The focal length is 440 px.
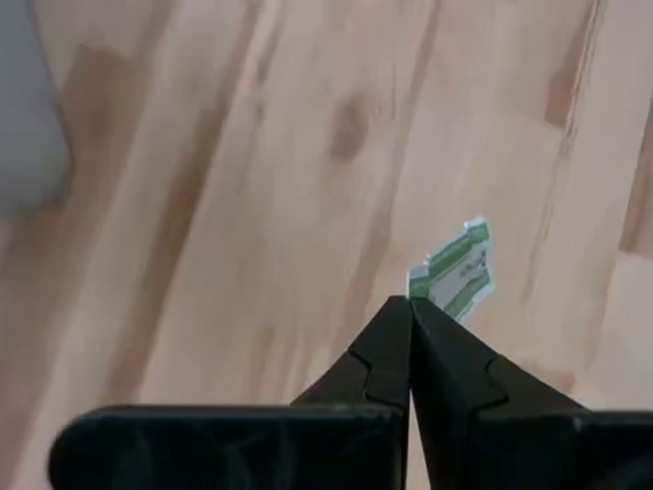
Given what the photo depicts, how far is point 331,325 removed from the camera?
226mm

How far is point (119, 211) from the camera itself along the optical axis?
236 millimetres

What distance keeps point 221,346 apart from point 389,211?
0.361 feet

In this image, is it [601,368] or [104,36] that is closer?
[601,368]

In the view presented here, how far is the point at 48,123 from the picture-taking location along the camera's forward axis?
0.238m

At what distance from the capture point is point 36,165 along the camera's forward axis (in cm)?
21.9

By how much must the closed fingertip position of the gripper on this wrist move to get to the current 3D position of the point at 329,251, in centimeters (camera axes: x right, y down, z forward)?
(-1.9, -1.7, 12.1)

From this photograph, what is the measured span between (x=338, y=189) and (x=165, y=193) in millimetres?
89

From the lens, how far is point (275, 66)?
23.9 cm

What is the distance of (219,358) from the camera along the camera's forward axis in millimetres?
227

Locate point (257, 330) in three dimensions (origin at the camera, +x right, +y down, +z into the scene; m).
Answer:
(-0.034, 0.043, 0.227)

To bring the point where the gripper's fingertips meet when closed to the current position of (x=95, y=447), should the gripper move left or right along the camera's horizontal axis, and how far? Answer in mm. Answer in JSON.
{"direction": "left", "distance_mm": 39}

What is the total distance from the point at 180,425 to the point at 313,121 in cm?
21.6

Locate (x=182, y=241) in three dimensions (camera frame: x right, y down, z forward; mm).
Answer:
(-73, -2, 233)

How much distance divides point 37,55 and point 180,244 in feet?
0.413

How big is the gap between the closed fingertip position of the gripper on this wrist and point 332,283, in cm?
12.1

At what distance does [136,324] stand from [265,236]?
3.08 inches

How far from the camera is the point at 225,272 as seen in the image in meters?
0.231

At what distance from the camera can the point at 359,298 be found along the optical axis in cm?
22.6

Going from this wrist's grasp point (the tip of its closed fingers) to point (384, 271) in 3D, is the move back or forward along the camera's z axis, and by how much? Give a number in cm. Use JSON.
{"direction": "forward", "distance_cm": 11.9}

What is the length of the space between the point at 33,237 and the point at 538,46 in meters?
0.285

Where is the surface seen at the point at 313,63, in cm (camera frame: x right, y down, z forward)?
(-0.6, -9.7, 23.8)

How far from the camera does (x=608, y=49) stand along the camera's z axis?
230mm
